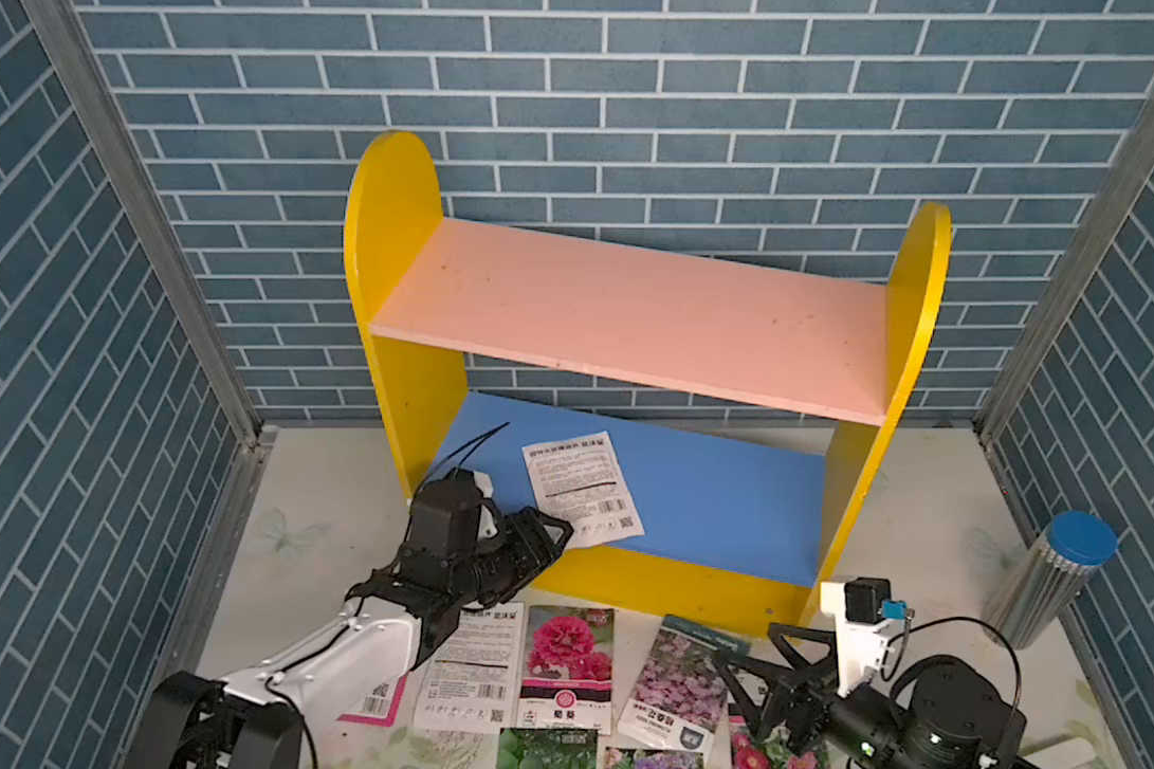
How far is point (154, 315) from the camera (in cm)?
101.8
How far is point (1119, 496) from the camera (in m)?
0.982
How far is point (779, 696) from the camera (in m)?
0.608
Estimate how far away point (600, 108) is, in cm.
89.2
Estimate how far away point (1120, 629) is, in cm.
97.7
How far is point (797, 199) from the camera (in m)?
0.975
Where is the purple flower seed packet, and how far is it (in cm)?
(679, 695), 93.6 cm
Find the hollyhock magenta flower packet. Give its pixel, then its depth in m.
(568, 659), 0.975 m
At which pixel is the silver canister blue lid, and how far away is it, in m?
(1049, 578), 0.881 m
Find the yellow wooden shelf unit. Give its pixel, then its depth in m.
(757, 408), 0.713 m
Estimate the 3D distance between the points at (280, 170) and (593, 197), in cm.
38.2
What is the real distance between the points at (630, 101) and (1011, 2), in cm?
40.5
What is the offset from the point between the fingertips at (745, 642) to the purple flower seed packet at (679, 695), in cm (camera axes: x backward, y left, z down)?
-23.4, 3.3, 10.8
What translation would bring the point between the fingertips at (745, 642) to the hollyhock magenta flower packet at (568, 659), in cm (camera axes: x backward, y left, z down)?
-27.3, 16.7, 7.3
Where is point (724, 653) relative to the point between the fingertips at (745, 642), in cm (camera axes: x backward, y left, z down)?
4.0, 2.6, 0.1
